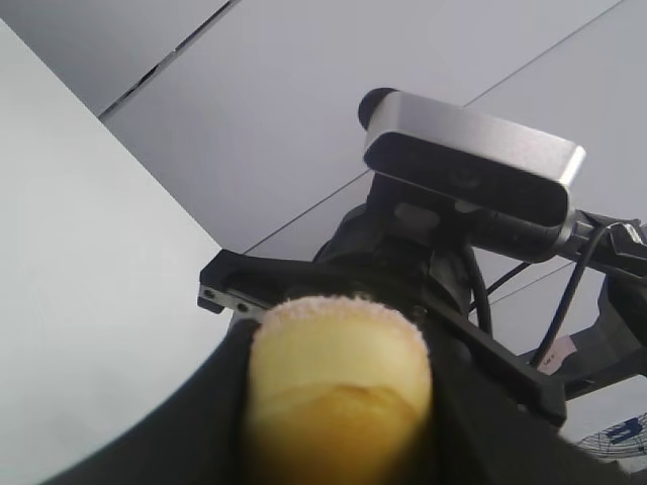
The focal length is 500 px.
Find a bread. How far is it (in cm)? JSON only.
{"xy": [340, 398], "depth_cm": 8.0}
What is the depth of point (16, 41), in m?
0.604
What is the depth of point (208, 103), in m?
0.807
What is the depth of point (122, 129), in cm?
82.8
